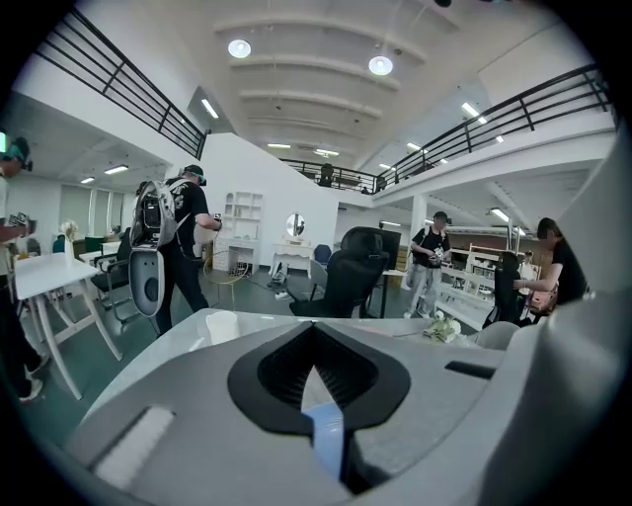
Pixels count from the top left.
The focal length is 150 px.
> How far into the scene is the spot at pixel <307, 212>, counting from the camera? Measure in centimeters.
364.5 centimeters
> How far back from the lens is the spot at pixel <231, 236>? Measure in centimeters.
337.3 centimeters
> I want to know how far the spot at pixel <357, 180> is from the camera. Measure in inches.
208.8 inches
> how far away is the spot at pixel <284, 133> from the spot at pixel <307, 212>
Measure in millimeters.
4699 millimeters
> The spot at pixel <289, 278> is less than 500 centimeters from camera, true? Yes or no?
yes
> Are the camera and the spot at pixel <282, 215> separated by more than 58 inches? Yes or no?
yes
